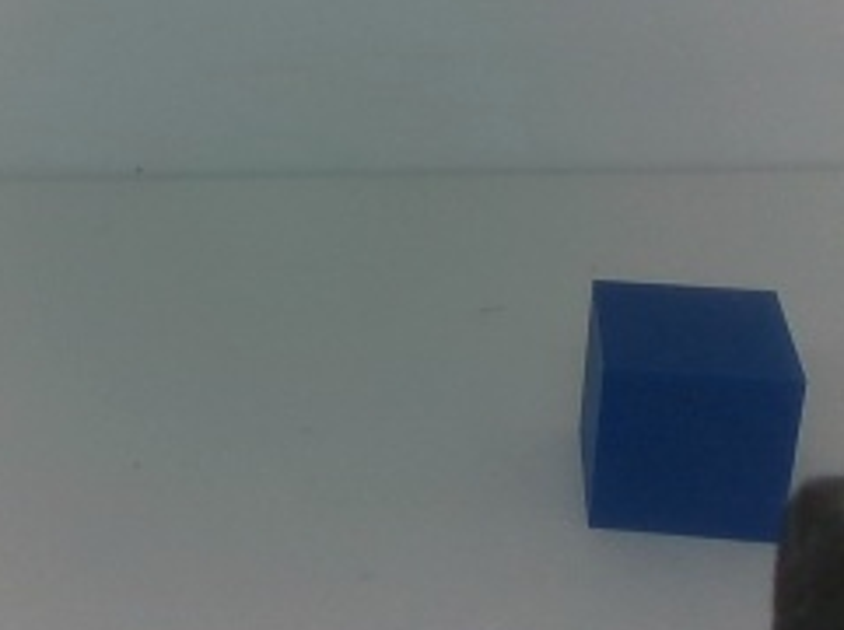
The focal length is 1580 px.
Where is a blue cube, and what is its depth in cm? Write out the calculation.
Position in the image: (695, 383)
Edge pixels: (683, 534), (702, 290)
Size in pixels = √((702 − 683)² + (534 − 290)²) = 245 px
Real size ≈ 6.6 cm
Distance from the camera = focal length × real size / size in pixels = 1580 × 6.6 / 245 = 42.6 cm
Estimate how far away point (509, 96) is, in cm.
63.3
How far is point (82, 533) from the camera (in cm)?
43.7
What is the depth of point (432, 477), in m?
0.458
